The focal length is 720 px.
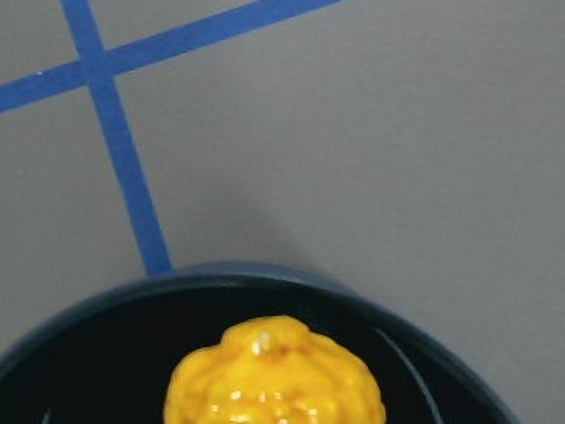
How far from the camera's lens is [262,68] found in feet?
0.870

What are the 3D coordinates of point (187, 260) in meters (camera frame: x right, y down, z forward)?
(-0.035, 0.018, 0.267)

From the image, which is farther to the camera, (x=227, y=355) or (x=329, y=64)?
(x=329, y=64)

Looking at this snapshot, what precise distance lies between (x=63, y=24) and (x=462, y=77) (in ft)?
0.488

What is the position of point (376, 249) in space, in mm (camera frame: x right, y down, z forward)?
(34, 14, 269)

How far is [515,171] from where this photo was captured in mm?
270

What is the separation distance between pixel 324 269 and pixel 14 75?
0.448 feet

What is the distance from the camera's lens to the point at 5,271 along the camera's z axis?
264 millimetres

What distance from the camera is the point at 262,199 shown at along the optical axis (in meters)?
0.267

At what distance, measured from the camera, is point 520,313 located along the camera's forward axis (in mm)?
271

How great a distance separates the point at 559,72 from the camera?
0.269 meters

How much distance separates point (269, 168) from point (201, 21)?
2.38 inches

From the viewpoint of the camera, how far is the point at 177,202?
0.266m

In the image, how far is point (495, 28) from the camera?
267 millimetres

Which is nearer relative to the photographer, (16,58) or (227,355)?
(227,355)

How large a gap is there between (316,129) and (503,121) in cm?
6.7

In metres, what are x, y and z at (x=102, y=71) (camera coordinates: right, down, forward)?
(-0.067, -0.053, 0.263)

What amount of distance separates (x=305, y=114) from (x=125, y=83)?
6.8 cm

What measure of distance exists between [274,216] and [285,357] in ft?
0.396

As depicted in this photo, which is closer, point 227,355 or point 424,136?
point 227,355

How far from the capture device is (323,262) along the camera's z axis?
0.880 ft
